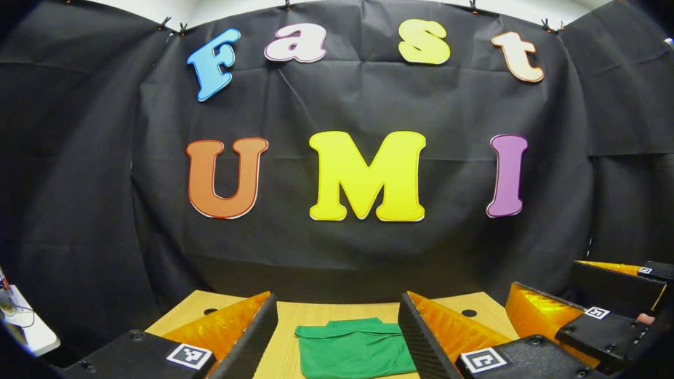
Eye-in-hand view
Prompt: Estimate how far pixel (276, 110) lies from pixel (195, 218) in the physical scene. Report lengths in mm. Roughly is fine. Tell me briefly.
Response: 495 mm or so.

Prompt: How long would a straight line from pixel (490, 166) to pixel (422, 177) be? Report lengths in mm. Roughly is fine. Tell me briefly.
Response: Approximately 243 mm.

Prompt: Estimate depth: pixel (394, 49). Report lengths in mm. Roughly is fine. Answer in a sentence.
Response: That's 653 mm.

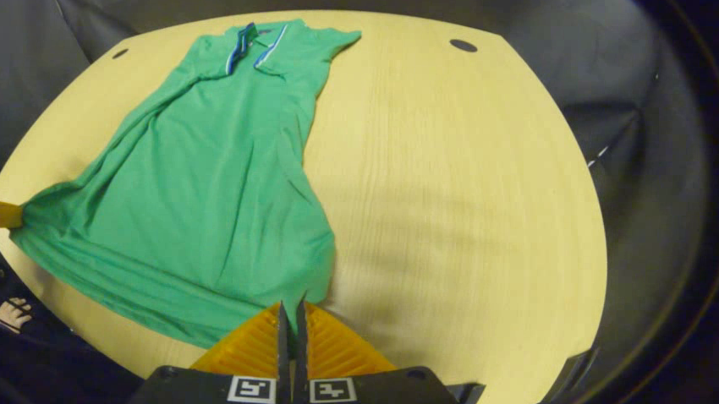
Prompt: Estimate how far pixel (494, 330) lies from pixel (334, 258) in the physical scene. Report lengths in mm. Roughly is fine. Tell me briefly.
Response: 159 mm or so.

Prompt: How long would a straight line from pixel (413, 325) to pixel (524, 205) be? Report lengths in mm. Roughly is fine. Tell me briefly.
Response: Approximately 172 mm.

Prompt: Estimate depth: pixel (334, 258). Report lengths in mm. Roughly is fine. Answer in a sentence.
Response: That's 205 mm.

